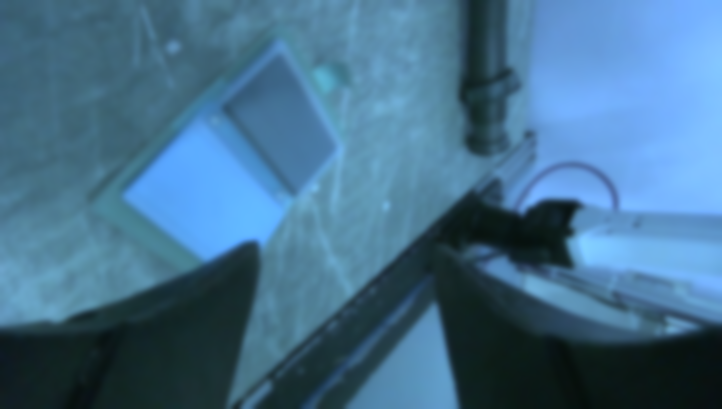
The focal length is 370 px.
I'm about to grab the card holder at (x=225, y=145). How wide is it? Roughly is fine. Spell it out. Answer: ten centimetres
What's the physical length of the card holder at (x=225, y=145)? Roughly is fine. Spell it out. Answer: nineteen centimetres
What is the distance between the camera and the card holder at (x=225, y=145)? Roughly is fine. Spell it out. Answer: twenty-two centimetres
